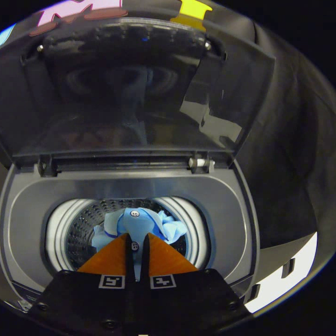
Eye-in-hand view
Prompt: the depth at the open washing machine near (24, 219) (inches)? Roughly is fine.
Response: Somewhere near 6in.

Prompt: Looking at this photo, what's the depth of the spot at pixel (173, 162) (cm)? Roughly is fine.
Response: Depth: 26cm.

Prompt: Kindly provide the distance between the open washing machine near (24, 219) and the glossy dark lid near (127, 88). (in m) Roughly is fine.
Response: The distance is about 0.27m.

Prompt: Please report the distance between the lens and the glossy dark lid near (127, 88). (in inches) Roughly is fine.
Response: Depth: 6in.

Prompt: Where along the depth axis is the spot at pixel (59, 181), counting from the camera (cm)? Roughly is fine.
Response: Somewhere near 19cm.

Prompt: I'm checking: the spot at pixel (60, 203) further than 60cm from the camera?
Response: No.

